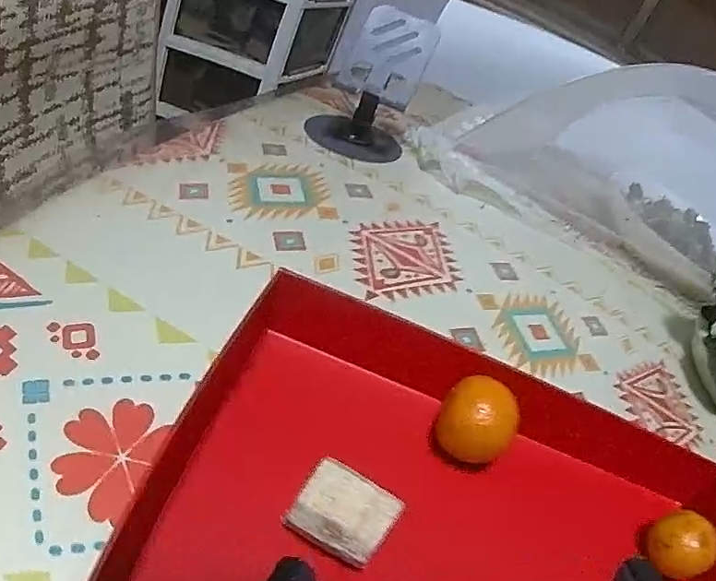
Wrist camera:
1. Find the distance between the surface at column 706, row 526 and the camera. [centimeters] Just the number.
19.9
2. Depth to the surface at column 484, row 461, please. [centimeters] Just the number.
21.9
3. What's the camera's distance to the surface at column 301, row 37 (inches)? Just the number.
51.7
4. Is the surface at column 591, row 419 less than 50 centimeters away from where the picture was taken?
yes
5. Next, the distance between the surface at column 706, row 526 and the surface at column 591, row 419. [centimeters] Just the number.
7.4
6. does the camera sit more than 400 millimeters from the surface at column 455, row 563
no
